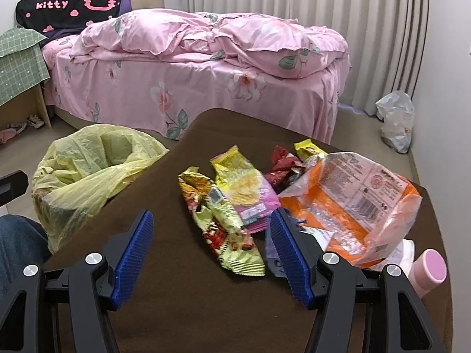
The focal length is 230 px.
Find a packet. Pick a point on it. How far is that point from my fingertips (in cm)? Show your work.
Where the fingertips would meet: at (213, 219), depth ≈ 12.9 cm
Packet: at (212, 211), depth ≈ 26.0 cm
Ahead = object depth - fingertip depth = 26.0 - 12.9 = 13.1 cm
Right of the fingertips ≈ 0.0 cm
Down from the fingertips ≈ 2.8 cm
Straight-line distance = √(ahead² + right² + down²) = √(13.1² + 0.0² + 2.8²) = 13.4 cm
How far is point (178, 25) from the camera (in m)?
0.68
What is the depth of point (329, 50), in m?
0.62
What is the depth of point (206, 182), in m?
0.28
